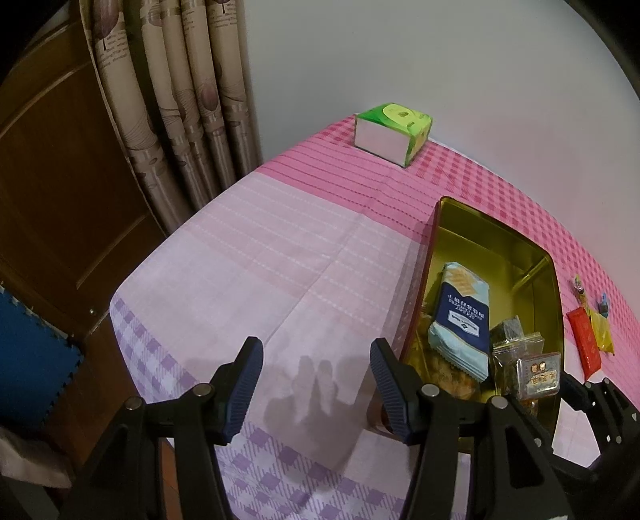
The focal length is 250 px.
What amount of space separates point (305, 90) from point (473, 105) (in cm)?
40.8

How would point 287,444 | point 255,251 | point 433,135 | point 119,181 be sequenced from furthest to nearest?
point 119,181 > point 433,135 > point 255,251 > point 287,444

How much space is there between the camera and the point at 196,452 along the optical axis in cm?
4.6

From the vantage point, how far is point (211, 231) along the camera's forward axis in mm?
261

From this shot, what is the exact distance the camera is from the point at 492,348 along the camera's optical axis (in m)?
0.170

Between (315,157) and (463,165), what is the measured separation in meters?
0.284

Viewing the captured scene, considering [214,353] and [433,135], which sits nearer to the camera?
[214,353]

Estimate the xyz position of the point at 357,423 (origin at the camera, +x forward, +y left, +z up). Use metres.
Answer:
(0.163, -0.032, -0.114)

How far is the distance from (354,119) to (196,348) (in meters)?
0.493

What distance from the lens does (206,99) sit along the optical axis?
0.497m

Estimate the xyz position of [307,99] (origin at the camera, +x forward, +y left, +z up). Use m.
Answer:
(0.519, 0.019, 0.456)

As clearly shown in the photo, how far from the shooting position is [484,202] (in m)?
0.310

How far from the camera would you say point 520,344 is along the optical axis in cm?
15.6

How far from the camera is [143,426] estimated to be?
52 mm

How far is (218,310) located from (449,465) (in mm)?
210

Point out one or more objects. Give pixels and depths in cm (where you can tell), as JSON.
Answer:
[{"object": "gold tin", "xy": [436, 240]}, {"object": "blue cracker pack", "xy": [460, 316], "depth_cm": 16.5}, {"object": "dark snack pack", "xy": [538, 374]}]

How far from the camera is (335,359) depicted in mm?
191

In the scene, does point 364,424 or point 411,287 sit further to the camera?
point 411,287
